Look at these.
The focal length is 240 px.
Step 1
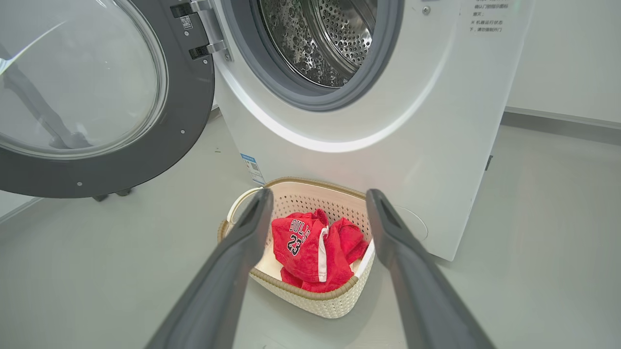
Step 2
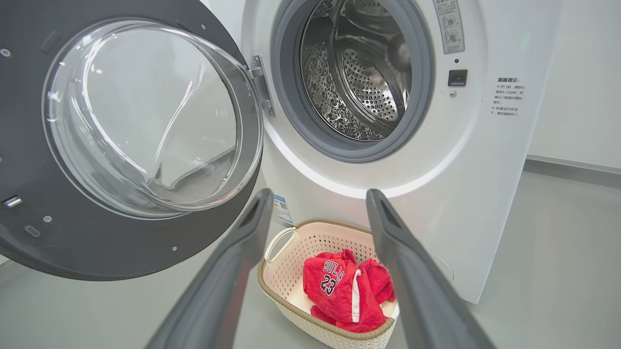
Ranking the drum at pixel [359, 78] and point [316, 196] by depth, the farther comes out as the drum at pixel [359, 78].
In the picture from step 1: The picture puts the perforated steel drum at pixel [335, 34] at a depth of 636mm.
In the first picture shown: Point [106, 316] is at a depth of 493mm.
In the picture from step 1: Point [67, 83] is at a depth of 328mm.
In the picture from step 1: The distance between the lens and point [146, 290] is 528mm.
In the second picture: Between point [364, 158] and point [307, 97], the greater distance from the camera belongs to point [307, 97].
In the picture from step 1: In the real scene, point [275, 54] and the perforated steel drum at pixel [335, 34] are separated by 245mm, point to point.
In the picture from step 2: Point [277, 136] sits 574mm from the camera.
